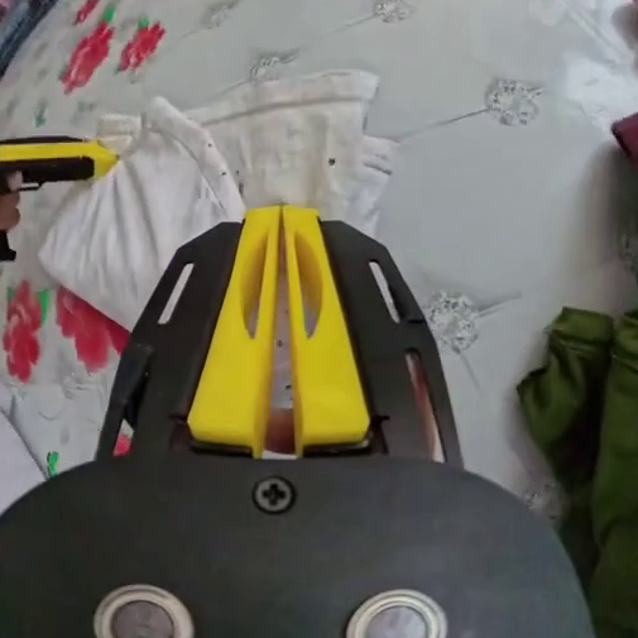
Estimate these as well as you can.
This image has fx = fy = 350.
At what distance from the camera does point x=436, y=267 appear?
24cm

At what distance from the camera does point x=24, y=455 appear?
41cm

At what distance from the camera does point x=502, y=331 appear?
22cm

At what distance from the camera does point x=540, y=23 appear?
20cm

